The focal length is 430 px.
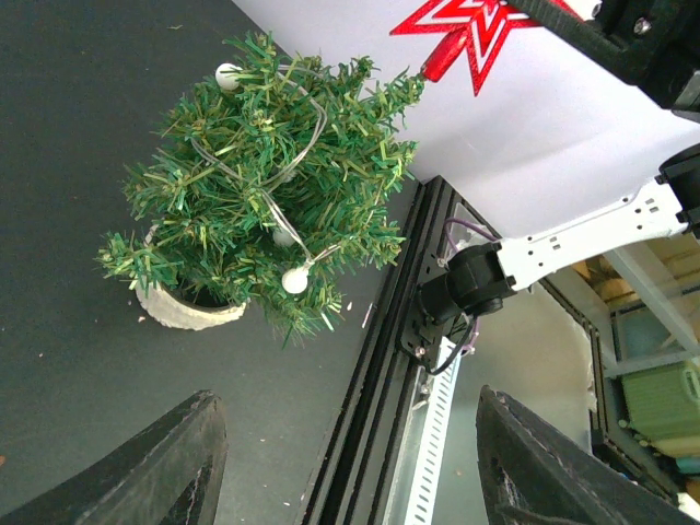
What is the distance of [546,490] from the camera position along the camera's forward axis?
6.3 cm

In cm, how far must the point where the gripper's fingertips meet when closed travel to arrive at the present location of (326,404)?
40.5

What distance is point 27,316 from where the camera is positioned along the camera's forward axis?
1.109 feet

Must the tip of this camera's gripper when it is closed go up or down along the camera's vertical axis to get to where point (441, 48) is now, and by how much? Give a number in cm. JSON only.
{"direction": "up", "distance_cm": 13.9}

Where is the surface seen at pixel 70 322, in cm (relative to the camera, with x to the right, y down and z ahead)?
(-23.4, 4.7, 35.5)

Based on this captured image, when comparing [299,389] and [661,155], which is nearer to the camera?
[299,389]

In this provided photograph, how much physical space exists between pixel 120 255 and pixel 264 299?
9.7cm

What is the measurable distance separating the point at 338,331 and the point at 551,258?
27.2 centimetres

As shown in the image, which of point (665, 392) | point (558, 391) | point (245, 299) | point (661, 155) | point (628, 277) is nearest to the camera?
point (245, 299)

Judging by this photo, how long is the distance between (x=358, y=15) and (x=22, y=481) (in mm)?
719

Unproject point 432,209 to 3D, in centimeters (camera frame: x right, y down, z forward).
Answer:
(14.5, -10.1, 77.4)

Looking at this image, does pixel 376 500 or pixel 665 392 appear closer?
pixel 376 500

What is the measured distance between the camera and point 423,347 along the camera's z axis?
597 millimetres

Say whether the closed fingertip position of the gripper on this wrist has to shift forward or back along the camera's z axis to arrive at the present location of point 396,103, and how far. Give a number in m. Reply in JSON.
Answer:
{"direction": "forward", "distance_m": 0.134}

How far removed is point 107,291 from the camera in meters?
0.383

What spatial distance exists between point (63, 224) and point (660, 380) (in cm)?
309.7

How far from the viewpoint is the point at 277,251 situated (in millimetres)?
270

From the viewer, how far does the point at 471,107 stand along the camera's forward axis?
2.410 feet

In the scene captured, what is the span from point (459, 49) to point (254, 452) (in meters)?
0.375

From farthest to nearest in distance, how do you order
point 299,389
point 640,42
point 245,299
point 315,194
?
point 299,389, point 315,194, point 245,299, point 640,42

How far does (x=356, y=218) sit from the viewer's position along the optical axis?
25.2 cm

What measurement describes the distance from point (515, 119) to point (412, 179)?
20.4cm

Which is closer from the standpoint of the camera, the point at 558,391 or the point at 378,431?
the point at 378,431

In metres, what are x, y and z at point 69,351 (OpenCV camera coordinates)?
(-0.229, 0.070, 0.346)

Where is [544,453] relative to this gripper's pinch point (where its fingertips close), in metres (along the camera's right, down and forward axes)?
(0.029, -0.005, -0.031)

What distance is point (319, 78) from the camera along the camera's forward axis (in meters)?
0.271

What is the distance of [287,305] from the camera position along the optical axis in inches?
11.27
